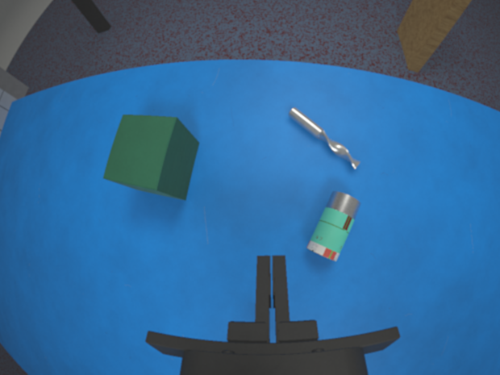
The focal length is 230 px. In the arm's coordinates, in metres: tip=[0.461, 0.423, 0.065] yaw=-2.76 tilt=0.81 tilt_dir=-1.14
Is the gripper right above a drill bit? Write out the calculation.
Drill bit: pixel (321, 135)
Spot straight below the gripper: (274, 251)
Gap right in the image ≈ 0.043 m
Gap up in the image ≈ 0.098 m
Image right, in the arm's axes = (cos(yaw), sin(yaw)) = (cos(-2.76), sin(-2.76)) = (-0.928, -0.372)
Image up, in the arm's axes = (-sin(yaw), cos(yaw)) = (0.372, -0.928)
Move = gap right * image right + gap up * image up = 0.043 * (-0.928, -0.372) + 0.098 * (0.372, -0.928) = (-0.003, -0.107) m
Goal = tip + move = (0.461, 0.423) + (-0.003, -0.107) = (0.458, 0.316) m
Distance to move = sqrt((-0.003)^2 + (-0.107)^2) = 0.107 m
Lined up (within 0.02 m)? 0.107 >= 0.02, so no
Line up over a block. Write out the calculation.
Block: pixel (152, 156)
Spot straight below the gripper: (274, 251)
Gap right in the image ≈ -0.084 m
Gap up in the image ≈ 0.067 m
Image right, in the arm's axes = (cos(yaw), sin(yaw)) = (cos(-2.76), sin(-2.76)) = (-0.928, -0.372)
Image up, in the arm's axes = (-sin(yaw), cos(yaw)) = (0.372, -0.928)
Move = gap right * image right + gap up * image up = -0.084 * (-0.928, -0.372) + 0.067 * (0.372, -0.928) = (0.103, -0.031) m
Goal = tip + move = (0.461, 0.423) + (0.103, -0.031) = (0.564, 0.392) m
Distance to move = sqrt(0.103^2 + (-0.031)^2) = 0.108 m
Lined up already (within 0.02 m)? 0.108 >= 0.02, so no
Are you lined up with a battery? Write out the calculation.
Battery: pixel (334, 225)
Spot straight below the gripper: (274, 251)
Gap right in the image ≈ 0.046 m
Gap up in the image ≈ 0.019 m
Image right, in the arm's axes = (cos(yaw), sin(yaw)) = (cos(-2.76), sin(-2.76)) = (-0.928, -0.372)
Image up, in the arm's axes = (-sin(yaw), cos(yaw)) = (0.372, -0.928)
Move = gap right * image right + gap up * image up = 0.046 * (-0.928, -0.372) + 0.019 * (0.372, -0.928) = (-0.036, -0.035) m
Goal = tip + move = (0.461, 0.423) + (-0.036, -0.035) = (0.425, 0.388) m
Distance to move = sqrt((-0.036)^2 + (-0.035)^2) = 0.050 m
Lined up (within 0.02 m)? 0.050 >= 0.02, so no
